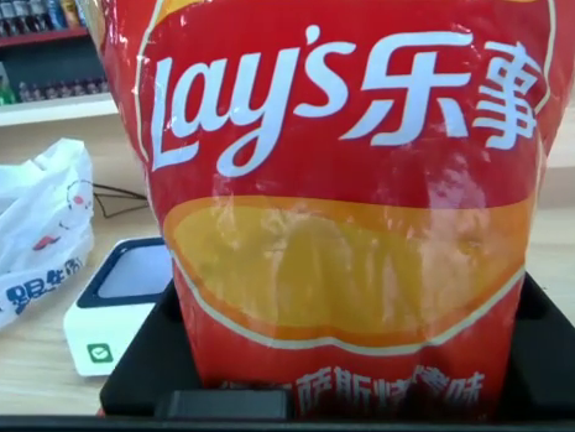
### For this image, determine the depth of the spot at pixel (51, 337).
15.1 in

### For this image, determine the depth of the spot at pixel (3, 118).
23.9 in

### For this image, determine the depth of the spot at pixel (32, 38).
74.1 in

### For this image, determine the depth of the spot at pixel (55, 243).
18.0 in

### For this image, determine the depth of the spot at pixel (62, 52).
76.3 in

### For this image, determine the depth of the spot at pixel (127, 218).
24.3 in

